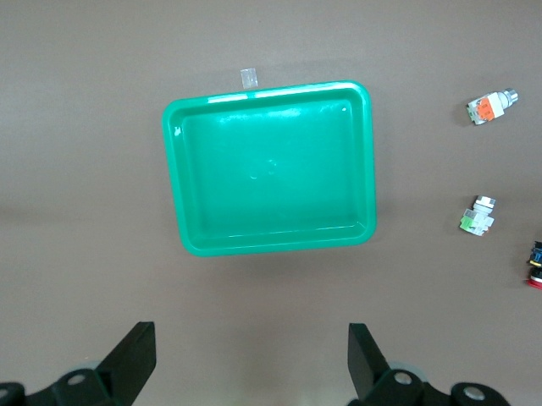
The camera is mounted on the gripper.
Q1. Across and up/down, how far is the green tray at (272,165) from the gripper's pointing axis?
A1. 0.7cm right, 9.7cm up

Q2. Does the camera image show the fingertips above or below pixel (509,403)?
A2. above

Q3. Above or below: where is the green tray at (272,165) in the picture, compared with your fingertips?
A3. above

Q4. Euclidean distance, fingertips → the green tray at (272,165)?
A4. around 41.2cm

